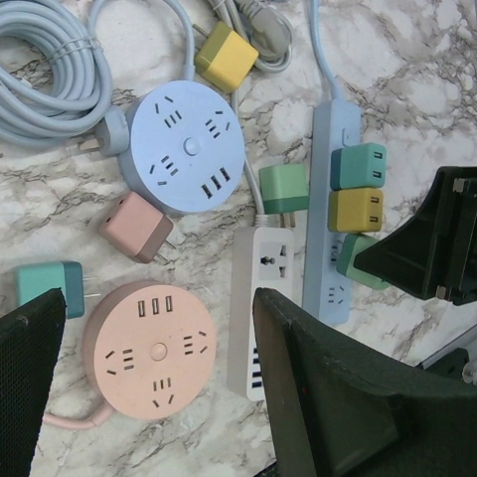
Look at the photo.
Operator: Should someone push the blue power strip rightward, as the camera sees it, to bring it within the gripper's reach?
[A] yes [B] no
Robot: B
Operator: When swapping the yellow plug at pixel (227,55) and the blue power strip, which object travels toward the left of the frame: the yellow plug or the blue power strip?
[A] the blue power strip [B] the yellow plug
Robot: A
Operator: Which edge of the yellow plug, left or right as the camera sees it, should a person grab to hold it at the end farthest from the gripper?
[A] right [B] left
Robot: A
